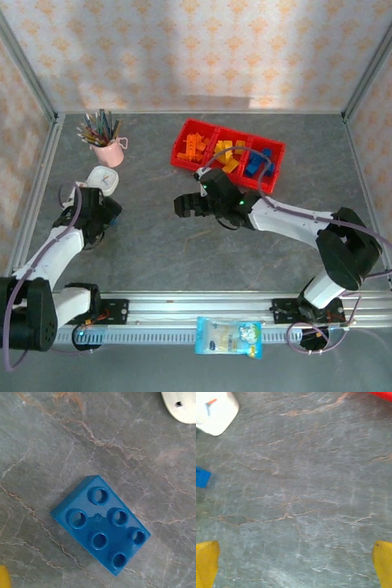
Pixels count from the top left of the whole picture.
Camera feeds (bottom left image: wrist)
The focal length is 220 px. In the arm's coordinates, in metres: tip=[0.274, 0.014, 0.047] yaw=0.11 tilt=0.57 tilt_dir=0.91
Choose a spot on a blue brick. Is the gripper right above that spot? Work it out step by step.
Blue brick: pixel (100, 524)
Spot straight below the gripper: (79, 550)
Gap right in the picture ≈ 0.006 m
Gap up in the picture ≈ 0.018 m
Picture right, in the arm's axes = (cos(yaw), sin(yaw)) = (cos(0.11), sin(0.11)) = (0.994, 0.110)
Picture up, in the arm's axes = (-sin(yaw), cos(yaw)) = (-0.110, 0.994)
Move = gap right * picture right + gap up * picture up = 0.006 * (0.994, 0.110) + 0.018 * (-0.110, 0.994) = (0.004, 0.019) m
New position = tip + move = (0.274, 0.014) + (0.004, 0.019) = (0.278, 0.033) m
Distance to move = sqrt(0.004^2 + 0.019^2) = 0.019 m
Lined up (within 0.02 m)? 0.019 < 0.02, so yes
